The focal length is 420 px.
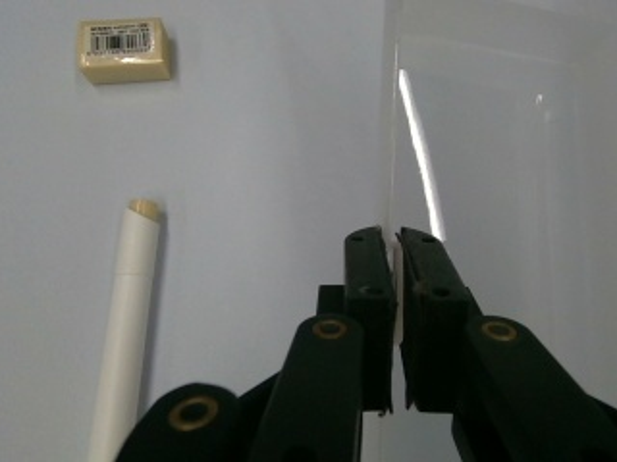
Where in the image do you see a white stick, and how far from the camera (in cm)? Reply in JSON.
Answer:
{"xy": [128, 326], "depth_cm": 14.9}

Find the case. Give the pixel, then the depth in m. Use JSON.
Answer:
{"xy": [515, 193], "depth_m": 0.169}

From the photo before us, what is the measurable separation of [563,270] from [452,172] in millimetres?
59

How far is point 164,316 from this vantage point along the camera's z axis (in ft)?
0.521

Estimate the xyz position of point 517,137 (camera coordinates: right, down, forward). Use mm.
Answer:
(91, -41, 175)

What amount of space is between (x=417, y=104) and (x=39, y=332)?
0.168 m

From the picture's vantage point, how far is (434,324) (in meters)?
0.072

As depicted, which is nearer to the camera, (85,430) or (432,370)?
(432,370)

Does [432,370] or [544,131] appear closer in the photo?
[432,370]

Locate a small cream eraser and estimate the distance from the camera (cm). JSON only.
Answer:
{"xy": [126, 49], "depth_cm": 17.6}

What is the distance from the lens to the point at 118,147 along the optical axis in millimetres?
177

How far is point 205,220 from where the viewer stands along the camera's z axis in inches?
6.66

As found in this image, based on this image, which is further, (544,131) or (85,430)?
(544,131)

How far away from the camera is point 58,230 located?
168 millimetres

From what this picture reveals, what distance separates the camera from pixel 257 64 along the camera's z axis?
0.189 metres

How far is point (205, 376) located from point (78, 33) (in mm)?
145

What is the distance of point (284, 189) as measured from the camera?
17.3 cm

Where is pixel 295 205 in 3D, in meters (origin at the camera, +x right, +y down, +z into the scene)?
(-0.005, -0.011, 0.171)

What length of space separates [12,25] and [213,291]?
0.485 feet

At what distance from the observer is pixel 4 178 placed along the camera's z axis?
0.173 metres
